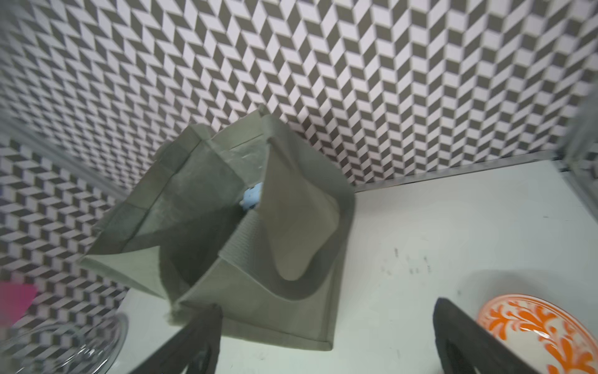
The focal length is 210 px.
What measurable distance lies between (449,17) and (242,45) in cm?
31.1

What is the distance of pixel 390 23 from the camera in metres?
0.30

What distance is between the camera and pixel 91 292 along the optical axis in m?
0.64

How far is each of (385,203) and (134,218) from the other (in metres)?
0.48

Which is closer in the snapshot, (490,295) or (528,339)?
(528,339)

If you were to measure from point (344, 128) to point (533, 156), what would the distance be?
381 millimetres

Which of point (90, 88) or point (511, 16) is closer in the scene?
point (511, 16)

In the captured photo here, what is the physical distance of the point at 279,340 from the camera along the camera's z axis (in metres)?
0.25

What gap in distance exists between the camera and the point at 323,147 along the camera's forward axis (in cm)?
48.1

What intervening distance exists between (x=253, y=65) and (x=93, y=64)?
0.32m

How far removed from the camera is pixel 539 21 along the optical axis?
0.28 meters

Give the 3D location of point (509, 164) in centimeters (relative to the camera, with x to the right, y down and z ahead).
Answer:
(42.8, -5.2, 43.8)

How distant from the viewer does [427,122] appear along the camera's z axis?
1.328 feet

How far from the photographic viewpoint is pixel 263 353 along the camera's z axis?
15.00 inches

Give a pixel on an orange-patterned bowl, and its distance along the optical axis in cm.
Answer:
[534, 327], 27.2 cm

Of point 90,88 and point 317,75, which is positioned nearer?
point 317,75

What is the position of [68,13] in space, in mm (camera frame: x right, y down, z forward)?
(-395, -275, 350)

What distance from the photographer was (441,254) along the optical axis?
388mm
